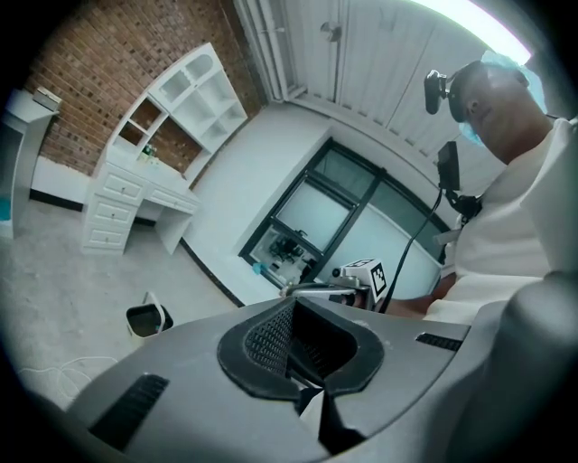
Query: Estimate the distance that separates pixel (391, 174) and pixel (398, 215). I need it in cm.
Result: 61.7
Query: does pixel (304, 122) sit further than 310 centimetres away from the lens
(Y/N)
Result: N
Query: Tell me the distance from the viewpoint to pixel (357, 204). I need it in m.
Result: 1.626
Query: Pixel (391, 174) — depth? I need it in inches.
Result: 65.2
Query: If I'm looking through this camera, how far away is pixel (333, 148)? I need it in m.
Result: 1.931
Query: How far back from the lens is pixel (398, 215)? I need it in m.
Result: 1.666
